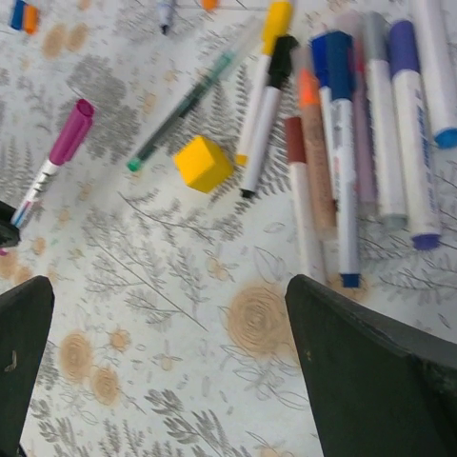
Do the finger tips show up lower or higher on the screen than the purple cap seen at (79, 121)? Lower.
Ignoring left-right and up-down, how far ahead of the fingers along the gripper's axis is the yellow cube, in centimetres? 12.3 cm.
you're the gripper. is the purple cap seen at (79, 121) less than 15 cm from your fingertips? Yes.
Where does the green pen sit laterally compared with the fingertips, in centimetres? Right 4.6 cm.
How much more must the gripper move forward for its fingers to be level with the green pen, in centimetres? 20.0 cm.
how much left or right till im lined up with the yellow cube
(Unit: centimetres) Right 2.0 cm.
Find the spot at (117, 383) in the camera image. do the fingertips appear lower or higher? Higher.
